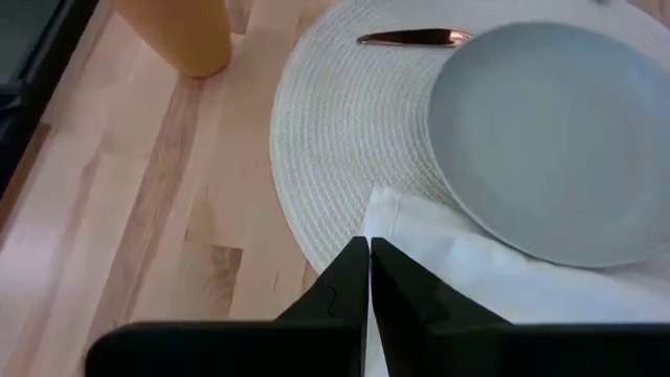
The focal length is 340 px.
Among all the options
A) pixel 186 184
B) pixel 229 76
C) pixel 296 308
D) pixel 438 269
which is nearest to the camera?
pixel 296 308

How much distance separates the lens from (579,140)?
26.4 cm

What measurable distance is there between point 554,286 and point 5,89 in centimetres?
42.6

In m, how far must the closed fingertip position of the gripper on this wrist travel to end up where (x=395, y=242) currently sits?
0.128

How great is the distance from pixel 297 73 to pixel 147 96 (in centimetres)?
13.1

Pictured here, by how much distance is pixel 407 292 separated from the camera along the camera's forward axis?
68 mm

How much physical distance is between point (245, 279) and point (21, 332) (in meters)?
0.156

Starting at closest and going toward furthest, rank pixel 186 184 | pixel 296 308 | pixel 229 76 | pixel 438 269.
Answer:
pixel 296 308 → pixel 438 269 → pixel 186 184 → pixel 229 76

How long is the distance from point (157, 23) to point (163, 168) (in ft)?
0.343

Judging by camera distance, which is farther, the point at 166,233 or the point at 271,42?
the point at 271,42

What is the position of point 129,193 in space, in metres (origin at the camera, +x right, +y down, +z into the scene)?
(-0.162, 0.001, 0.261)

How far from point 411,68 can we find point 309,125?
103 mm

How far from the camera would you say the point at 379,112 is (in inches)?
10.98

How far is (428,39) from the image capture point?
0.990ft

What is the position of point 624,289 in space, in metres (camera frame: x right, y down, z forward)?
(0.188, 0.064, 0.220)

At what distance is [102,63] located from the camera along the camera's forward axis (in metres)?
0.301

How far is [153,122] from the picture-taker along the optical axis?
0.923 ft

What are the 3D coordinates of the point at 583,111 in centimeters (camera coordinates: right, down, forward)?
(19.9, -6.5, 27.1)

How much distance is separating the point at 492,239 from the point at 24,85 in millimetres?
376

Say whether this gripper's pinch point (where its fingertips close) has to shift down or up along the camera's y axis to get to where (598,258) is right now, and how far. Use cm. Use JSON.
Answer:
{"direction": "down", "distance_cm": 2.6}

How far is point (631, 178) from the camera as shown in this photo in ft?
0.823

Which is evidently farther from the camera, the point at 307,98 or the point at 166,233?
the point at 307,98

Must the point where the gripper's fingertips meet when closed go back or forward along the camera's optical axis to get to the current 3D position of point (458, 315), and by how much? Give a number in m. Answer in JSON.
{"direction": "back", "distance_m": 0.050}

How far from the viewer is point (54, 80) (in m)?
0.292

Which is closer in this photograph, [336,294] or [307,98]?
[336,294]

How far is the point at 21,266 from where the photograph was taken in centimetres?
24.5

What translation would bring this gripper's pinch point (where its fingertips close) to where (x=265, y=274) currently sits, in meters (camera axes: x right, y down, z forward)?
(-0.062, 0.040, 0.130)
